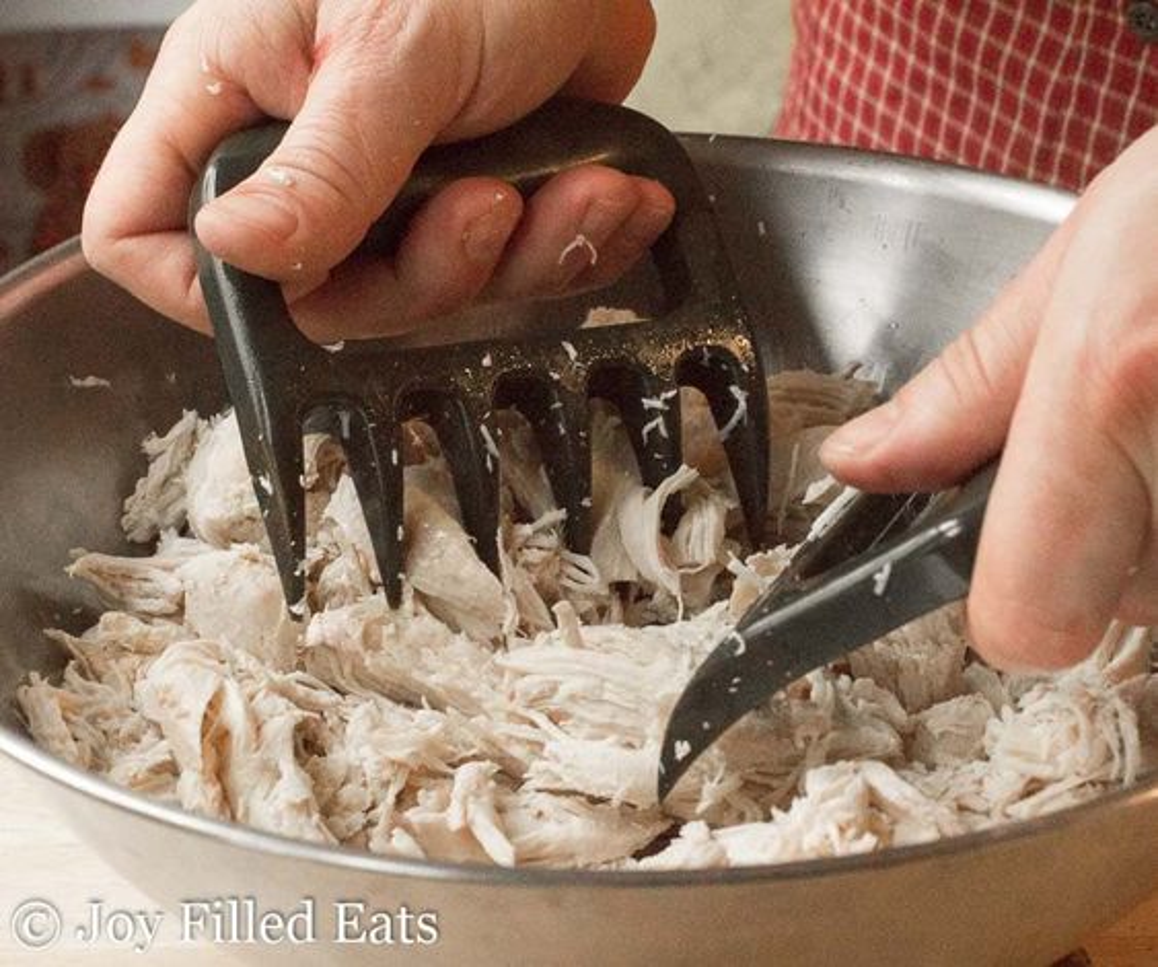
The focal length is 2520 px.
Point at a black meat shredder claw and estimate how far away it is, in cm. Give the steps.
Position in the image: (492, 367)
Edge pixels: (233, 400), (739, 309)
Size in the image = √((739 - 233)² + (400 - 309)²) = 514 px
Real size ≈ 11.2 cm
Depth = focal length · real size / size in the image = 2520 · 11.2 / 514 = 54.9 cm
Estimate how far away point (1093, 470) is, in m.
0.431
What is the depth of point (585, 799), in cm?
49.6
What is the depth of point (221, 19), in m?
0.581
